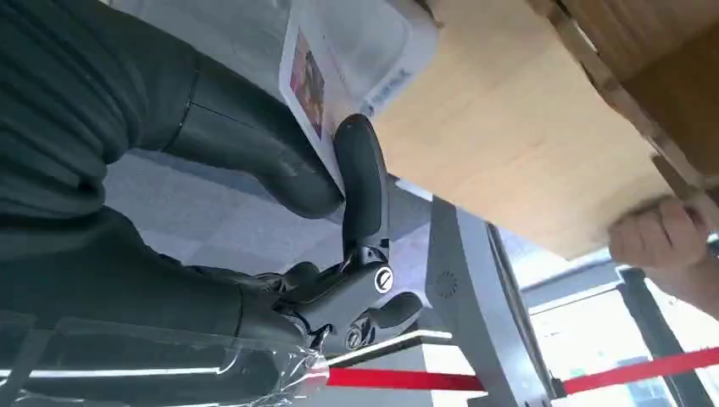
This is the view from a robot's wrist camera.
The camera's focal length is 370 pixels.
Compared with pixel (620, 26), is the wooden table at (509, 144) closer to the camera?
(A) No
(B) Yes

(A)

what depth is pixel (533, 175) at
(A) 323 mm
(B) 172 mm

(A)

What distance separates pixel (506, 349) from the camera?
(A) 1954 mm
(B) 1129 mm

(B)

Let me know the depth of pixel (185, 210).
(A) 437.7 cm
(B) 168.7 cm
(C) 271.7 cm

(B)

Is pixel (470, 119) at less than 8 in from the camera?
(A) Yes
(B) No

(B)

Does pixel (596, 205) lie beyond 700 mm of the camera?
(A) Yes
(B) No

(B)

